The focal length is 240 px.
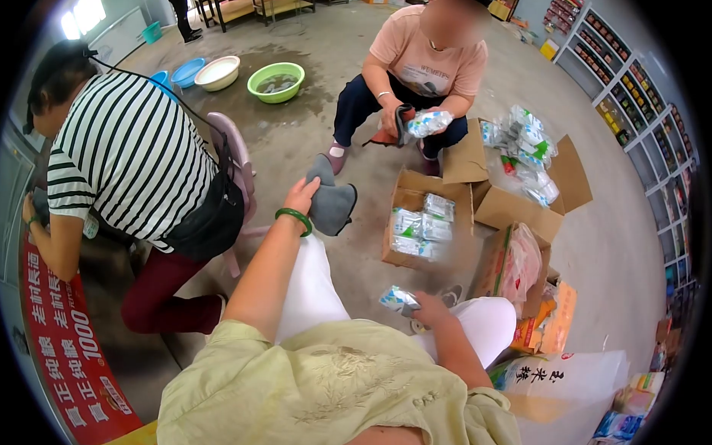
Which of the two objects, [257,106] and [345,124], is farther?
[257,106]

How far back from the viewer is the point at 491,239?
0.968m

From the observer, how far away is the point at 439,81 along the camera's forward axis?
0.693m

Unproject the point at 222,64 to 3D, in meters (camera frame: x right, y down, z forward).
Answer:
(-0.889, -1.079, 1.125)

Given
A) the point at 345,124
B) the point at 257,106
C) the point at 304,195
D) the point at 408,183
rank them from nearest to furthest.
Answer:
the point at 304,195 → the point at 345,124 → the point at 408,183 → the point at 257,106

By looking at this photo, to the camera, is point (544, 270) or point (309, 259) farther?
point (544, 270)

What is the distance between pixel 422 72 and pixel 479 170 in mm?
462

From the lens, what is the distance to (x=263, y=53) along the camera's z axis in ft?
4.568

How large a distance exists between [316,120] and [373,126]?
32.9cm

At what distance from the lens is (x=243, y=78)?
49.33 inches

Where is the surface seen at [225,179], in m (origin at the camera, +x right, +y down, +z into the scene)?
(-0.332, -0.112, 0.525)

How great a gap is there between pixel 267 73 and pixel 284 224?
48.89 inches

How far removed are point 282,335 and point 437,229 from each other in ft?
2.613

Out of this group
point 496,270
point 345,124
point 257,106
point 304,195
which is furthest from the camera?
point 257,106

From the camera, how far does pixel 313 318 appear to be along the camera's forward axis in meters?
0.452

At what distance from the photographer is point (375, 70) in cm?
66.1

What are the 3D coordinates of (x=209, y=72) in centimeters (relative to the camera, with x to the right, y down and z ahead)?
(-97.2, -101.8, 109.7)

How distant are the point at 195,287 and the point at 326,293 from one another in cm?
70.4

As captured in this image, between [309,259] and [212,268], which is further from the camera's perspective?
[212,268]

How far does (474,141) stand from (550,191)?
475 millimetres

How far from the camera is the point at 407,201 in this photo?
1.047 m

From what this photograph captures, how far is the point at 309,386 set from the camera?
0.672 feet

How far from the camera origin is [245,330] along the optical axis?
0.840ft
